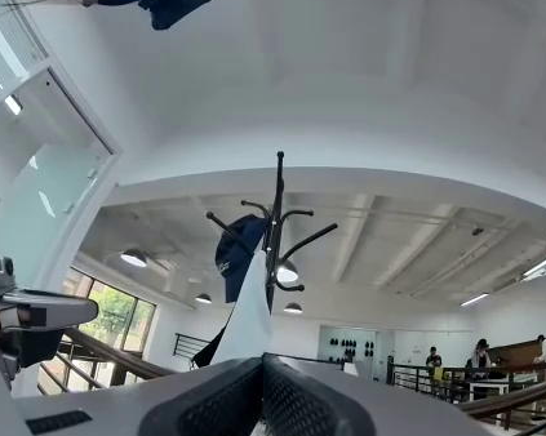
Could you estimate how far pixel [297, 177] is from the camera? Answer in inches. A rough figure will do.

roughly 48 in

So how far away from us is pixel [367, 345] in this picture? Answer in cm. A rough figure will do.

roughly 515 cm

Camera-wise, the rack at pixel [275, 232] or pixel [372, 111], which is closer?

the rack at pixel [275, 232]

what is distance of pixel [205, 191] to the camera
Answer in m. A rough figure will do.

roughly 1.40 m

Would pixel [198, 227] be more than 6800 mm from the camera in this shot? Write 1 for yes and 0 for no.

0

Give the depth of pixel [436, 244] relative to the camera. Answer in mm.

roughly 3475 mm

